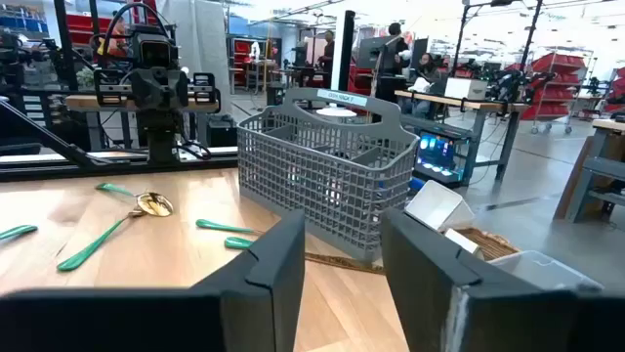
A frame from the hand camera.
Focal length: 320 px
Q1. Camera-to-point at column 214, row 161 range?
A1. Around 0.738 m

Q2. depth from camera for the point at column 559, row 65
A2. Around 4.416 m

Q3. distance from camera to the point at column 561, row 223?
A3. Around 2.562 m

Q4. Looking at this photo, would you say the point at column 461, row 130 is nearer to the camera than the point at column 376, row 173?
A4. No

